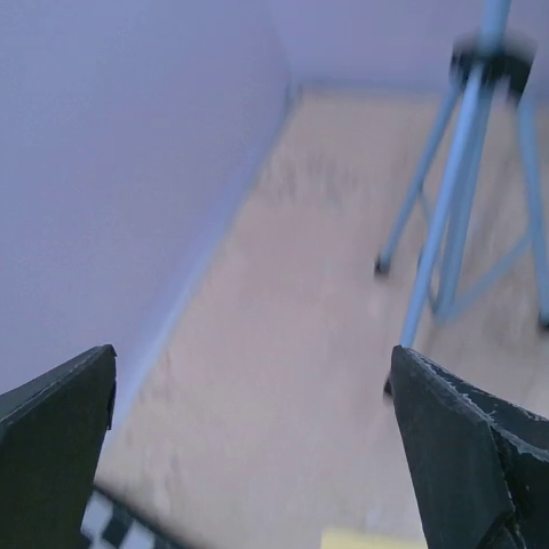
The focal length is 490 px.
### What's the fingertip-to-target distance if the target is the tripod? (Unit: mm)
332

